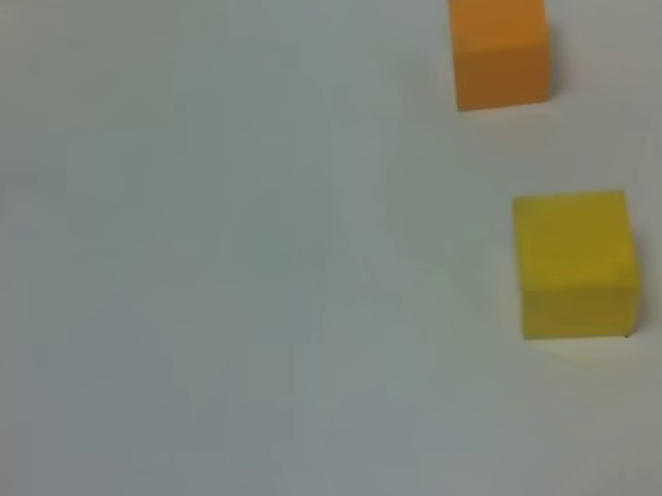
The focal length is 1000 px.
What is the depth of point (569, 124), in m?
0.442
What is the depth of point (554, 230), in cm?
36.8
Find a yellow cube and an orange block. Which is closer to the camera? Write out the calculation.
Yellow cube: at (576, 257), depth ≈ 35.9 cm
Orange block: at (499, 27), depth ≈ 43.2 cm
Comparison: 35.9 < 43.2
Closer to the camera: yellow cube
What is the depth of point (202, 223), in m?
0.449
